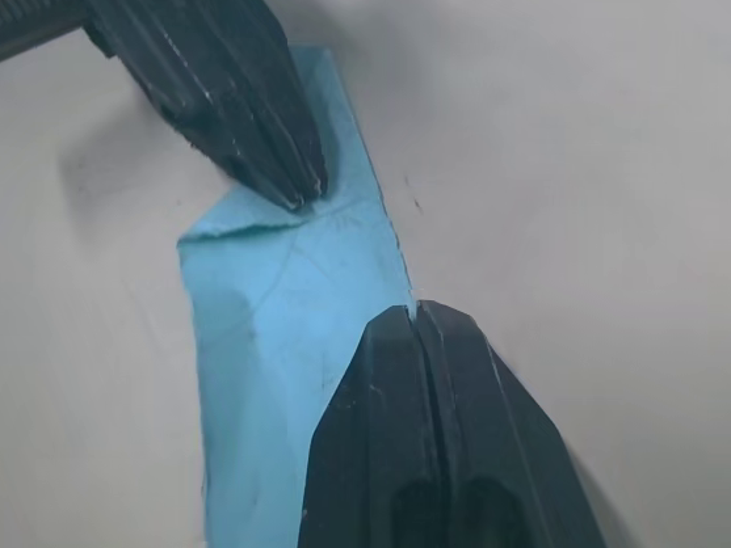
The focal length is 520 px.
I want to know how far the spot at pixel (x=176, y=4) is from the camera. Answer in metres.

Roughly 0.108m.

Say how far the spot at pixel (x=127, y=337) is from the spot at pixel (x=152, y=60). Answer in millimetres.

Roughly 62mm.

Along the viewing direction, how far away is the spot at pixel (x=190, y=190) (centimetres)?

Roughly 13.6cm.

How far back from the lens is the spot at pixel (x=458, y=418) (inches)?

Roughly 2.6in.

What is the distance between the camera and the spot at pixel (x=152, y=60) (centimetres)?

Roughly 10.8cm.

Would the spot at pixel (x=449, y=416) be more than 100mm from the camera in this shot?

No.

